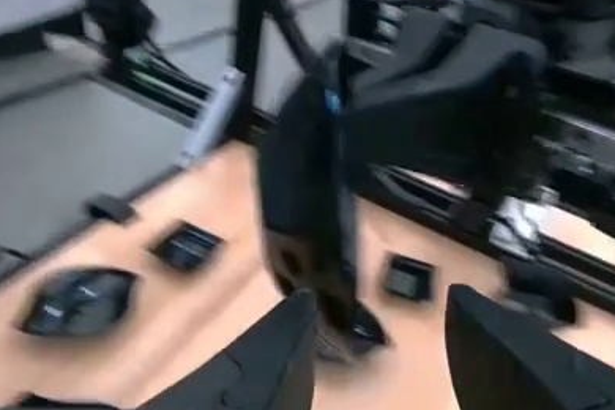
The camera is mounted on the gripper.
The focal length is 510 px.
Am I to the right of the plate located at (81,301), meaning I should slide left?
Yep
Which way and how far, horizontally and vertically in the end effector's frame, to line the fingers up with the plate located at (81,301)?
23.2cm to the left; 17.4cm down
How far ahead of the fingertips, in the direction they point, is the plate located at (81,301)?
~30.4cm
